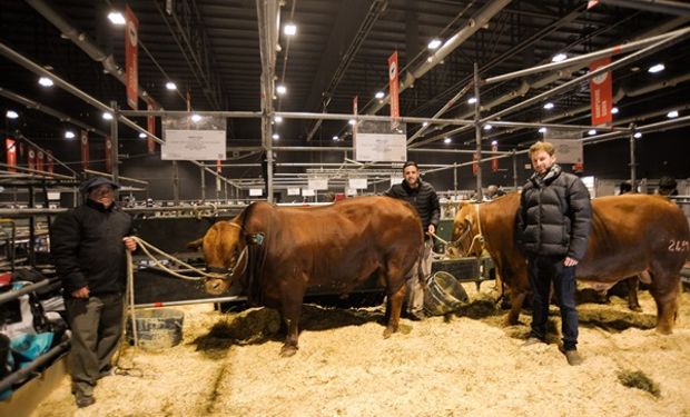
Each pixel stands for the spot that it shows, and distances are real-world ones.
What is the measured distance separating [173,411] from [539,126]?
17.4 ft

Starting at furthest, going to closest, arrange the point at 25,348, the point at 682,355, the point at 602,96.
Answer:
the point at 602,96 → the point at 682,355 → the point at 25,348

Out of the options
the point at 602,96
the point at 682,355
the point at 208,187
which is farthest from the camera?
the point at 208,187

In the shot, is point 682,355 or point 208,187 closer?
point 682,355

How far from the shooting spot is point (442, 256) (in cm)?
525

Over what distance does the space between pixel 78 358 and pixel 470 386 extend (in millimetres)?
3039

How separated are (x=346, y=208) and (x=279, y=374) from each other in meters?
1.76

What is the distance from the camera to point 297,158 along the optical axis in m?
18.0

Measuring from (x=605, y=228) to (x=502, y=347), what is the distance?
1.64 m

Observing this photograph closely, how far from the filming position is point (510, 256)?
3.76 meters

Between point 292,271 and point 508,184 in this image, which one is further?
point 508,184

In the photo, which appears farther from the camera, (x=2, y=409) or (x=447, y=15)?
(x=447, y=15)

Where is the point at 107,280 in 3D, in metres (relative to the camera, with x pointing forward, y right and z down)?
(2.83, -1.93, 0.59)

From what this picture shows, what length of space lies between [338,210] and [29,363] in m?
2.79

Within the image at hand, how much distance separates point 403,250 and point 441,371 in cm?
131

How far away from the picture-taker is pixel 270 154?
153 inches

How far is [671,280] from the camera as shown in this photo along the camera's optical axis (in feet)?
11.9

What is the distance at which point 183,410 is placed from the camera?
8.24 ft

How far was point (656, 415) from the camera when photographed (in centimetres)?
233

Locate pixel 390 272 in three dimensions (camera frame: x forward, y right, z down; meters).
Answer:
(3.86, 0.50, 0.72)

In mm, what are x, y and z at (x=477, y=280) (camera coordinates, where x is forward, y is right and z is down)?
(4867, 1858, 1011)

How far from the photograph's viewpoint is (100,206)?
2.85 m

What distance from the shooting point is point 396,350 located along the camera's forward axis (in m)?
3.34
